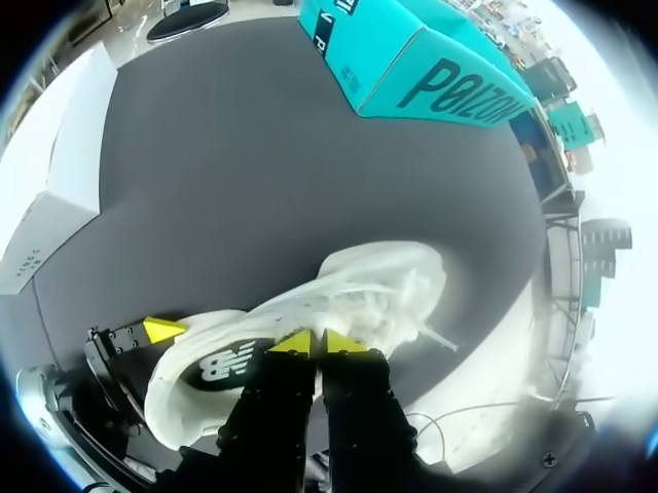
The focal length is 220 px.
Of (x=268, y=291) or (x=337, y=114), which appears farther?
(x=337, y=114)

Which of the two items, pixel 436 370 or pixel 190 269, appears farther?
pixel 436 370

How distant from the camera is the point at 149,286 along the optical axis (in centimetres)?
17.0

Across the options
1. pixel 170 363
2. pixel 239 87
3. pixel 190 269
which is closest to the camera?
pixel 170 363

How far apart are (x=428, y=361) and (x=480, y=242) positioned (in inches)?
7.90

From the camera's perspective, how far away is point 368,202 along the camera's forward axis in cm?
23.4

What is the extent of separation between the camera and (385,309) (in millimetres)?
146

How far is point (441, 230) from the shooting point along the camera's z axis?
25.9cm

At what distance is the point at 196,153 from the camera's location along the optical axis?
0.624 ft

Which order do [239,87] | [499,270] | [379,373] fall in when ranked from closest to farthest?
[379,373] → [239,87] → [499,270]

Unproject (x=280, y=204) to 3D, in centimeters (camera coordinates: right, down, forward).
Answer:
(-4.2, -4.4, 21.0)

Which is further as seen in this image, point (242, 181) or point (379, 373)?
point (242, 181)

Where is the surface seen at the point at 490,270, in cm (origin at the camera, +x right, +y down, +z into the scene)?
(28.7, 3.7, 28.7)

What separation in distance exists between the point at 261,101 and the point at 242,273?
20.3 centimetres

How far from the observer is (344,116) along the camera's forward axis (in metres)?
0.236

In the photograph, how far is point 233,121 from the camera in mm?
202

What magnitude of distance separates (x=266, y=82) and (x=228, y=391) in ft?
1.154

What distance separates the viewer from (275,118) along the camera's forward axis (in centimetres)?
21.4

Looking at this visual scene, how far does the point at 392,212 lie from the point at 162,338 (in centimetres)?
26.9

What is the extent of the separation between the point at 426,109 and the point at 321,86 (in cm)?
15.2

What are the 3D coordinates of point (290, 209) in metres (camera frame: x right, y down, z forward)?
(-0.032, -0.040, 0.212)

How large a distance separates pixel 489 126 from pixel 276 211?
50.5cm

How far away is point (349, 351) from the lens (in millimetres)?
101
